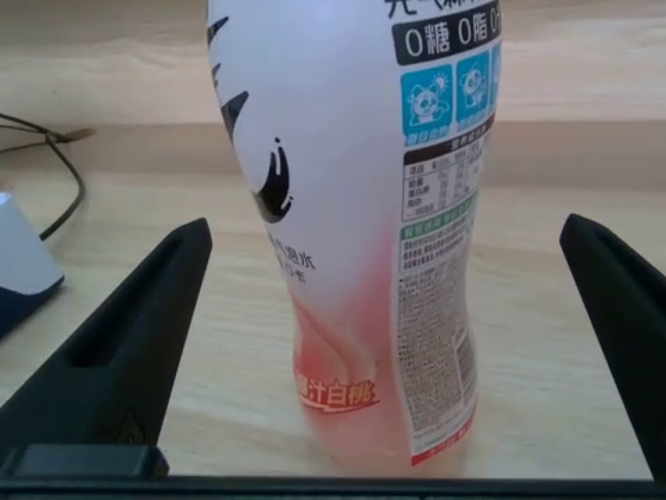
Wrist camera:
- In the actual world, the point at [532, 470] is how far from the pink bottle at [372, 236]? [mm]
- That's roughly 128 mm.
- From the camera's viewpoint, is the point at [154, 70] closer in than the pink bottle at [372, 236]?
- Nope.
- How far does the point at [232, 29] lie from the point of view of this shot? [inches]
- Depth: 3.2 in.
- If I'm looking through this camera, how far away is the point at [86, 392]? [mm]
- 73 mm.
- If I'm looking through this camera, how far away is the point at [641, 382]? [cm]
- Looks like 8.6 cm.
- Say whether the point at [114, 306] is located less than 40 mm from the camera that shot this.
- Nope.
